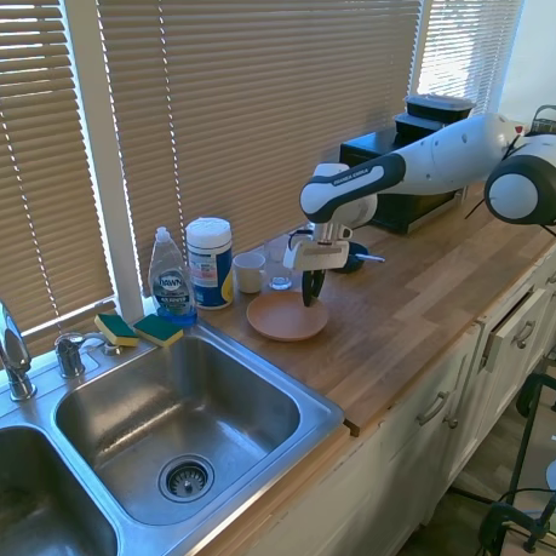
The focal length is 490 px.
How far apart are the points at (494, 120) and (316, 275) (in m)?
0.546
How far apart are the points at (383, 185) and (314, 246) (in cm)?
28.5
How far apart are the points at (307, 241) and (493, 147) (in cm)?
45.3
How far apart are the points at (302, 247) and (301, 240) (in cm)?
1.8
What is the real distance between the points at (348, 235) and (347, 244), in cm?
2.9
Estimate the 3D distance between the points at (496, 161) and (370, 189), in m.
0.215
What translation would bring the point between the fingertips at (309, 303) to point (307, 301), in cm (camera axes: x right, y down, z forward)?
-0.8, -0.7, -1.9
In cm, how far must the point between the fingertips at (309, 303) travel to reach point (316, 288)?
4.2
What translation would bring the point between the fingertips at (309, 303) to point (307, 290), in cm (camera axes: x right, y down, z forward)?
-1.0, -3.4, -2.9
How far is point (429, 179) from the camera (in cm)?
86.2
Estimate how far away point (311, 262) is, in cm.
115.4
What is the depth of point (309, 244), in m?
1.131
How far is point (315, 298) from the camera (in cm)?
121.3
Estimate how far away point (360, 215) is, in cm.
104.4
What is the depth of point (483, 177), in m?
0.824
